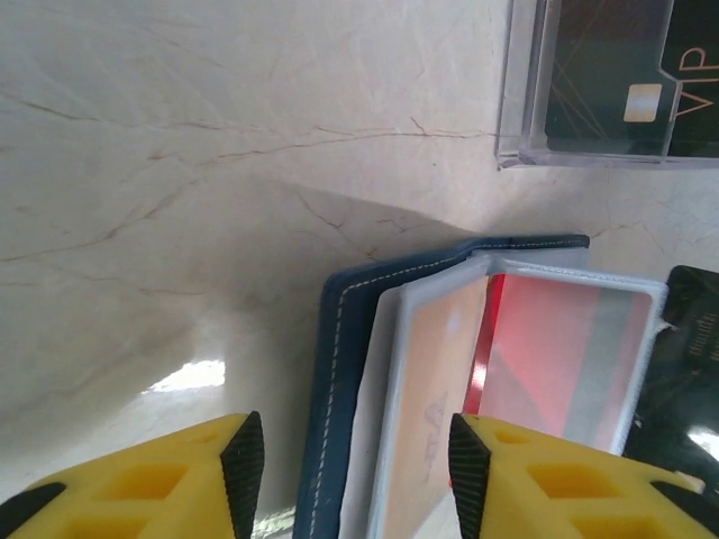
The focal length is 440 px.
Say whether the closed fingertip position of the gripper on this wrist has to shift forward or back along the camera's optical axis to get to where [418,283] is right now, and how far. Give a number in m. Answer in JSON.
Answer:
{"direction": "forward", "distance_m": 0.018}

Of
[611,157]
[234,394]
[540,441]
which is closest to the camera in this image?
[540,441]

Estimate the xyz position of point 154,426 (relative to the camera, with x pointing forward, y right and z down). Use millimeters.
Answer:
(106, -48, 38)

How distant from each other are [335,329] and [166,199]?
0.151 ft

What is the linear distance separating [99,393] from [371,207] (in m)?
0.082

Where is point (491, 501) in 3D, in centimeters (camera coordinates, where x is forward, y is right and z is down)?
(6.8, 2.2, 3.6)

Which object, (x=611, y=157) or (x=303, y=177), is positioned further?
(x=611, y=157)

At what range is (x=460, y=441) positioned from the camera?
8.5cm

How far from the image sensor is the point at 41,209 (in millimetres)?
82

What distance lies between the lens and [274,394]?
0.124 metres

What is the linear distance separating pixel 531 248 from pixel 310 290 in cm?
9.5

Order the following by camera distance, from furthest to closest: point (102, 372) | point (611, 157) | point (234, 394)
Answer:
point (611, 157), point (234, 394), point (102, 372)

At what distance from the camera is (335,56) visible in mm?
109

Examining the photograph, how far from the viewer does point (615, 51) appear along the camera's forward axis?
13.5 cm

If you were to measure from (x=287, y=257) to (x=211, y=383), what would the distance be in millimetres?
37

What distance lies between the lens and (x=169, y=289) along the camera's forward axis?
10.0 cm

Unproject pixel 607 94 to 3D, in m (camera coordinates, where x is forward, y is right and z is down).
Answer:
(0.139, 0.081, -0.056)

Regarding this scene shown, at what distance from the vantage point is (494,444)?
0.074 meters

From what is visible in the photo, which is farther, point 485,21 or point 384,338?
point 485,21

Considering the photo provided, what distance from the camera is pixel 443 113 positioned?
0.134 metres

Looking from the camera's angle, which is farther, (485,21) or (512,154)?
(512,154)

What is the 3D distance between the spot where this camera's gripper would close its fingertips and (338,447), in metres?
0.015

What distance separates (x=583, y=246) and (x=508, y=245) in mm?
60

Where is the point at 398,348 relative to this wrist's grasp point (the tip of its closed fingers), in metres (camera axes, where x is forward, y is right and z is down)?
(0.012, 0.010, -0.017)

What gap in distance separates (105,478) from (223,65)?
0.081 m

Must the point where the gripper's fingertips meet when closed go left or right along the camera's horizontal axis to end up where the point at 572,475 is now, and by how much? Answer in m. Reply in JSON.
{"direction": "right", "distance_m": 0.034}

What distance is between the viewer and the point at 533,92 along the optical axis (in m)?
0.153
